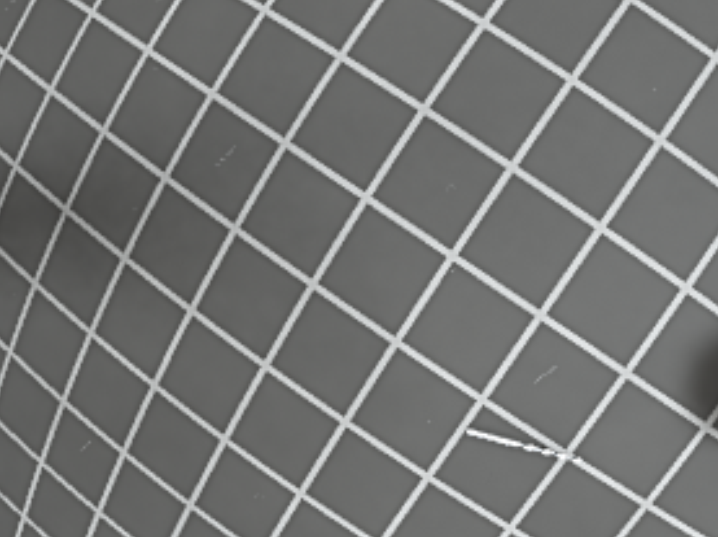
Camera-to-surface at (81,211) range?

Looking through the camera, the surface at (81,211) is about 35.4 cm away.

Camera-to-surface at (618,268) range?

Looking through the camera, the surface at (618,268) is about 28.6 cm away.

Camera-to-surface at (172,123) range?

Looking through the camera, the surface at (172,123) is about 33.5 cm away.

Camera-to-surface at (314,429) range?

Looking through the camera, the surface at (314,429) is about 32.9 cm away.

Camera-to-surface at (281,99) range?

Looking through the camera, the surface at (281,99) is about 31.9 cm away.

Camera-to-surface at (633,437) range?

Looking through the camera, the surface at (633,437) is about 29.0 cm away.

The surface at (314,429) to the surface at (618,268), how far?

The actual distance between the surface at (314,429) and the surface at (618,268) is close to 16.3 cm.

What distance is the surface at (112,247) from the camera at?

The surface at (112,247) appears at a camera distance of 35.0 cm.

